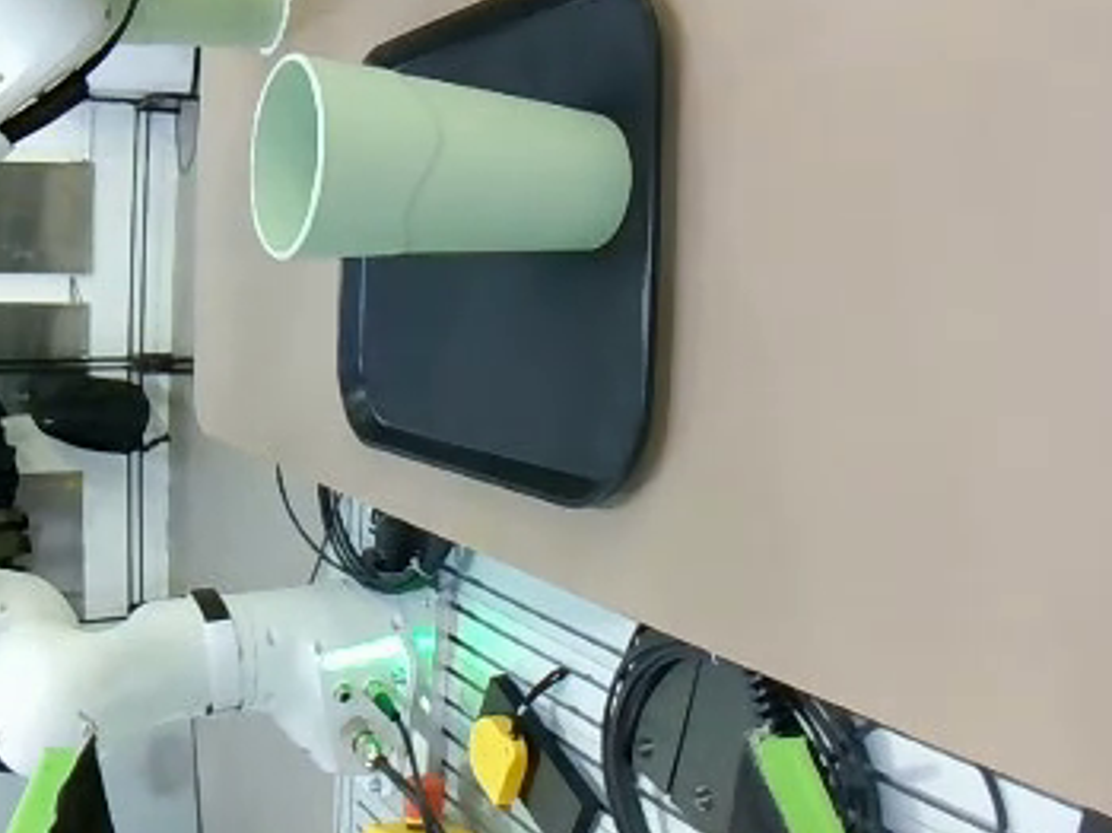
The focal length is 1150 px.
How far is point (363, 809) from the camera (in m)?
1.118
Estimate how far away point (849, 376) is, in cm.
40.3
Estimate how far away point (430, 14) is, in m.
0.688
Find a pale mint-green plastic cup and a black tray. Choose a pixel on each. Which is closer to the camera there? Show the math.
Pale mint-green plastic cup: pixel (376, 163), depth ~ 44.8 cm
Black tray: pixel (497, 367), depth ~ 63.3 cm
Depths: 44.8 < 63.3
Closer: pale mint-green plastic cup
